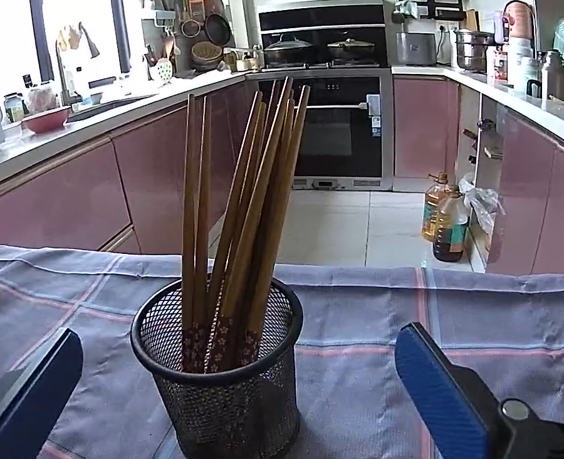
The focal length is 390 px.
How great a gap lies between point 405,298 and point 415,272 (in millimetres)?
38

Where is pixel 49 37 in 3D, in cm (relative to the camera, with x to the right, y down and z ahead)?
(-115.2, -98.8, 151.2)

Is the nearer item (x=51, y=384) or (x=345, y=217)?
(x=51, y=384)

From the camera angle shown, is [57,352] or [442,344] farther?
[442,344]

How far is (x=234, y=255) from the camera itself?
0.694 ft

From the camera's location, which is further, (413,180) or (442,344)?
(413,180)

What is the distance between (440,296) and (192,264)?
228 mm

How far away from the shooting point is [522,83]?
1.115 metres

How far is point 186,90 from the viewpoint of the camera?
1.588 m

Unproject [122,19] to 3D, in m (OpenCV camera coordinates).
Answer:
(-0.982, -1.347, 2.035)

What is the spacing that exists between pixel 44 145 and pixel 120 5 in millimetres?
1725

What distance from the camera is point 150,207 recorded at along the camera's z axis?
136.3 cm

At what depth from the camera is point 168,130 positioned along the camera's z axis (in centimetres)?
147.6

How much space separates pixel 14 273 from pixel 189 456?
0.352 m

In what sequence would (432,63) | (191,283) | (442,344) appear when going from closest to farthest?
(191,283)
(442,344)
(432,63)

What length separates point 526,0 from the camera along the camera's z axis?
1.242m

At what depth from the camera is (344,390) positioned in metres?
0.252

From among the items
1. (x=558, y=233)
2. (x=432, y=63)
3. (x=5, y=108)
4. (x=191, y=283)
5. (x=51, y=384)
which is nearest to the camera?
(x=51, y=384)

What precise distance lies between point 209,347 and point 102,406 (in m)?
0.118

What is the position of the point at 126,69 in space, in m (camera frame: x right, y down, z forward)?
(-0.982, -1.035, 2.179)

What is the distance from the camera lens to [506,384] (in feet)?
0.749

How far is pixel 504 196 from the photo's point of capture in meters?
1.195

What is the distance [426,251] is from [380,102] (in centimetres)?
95.7
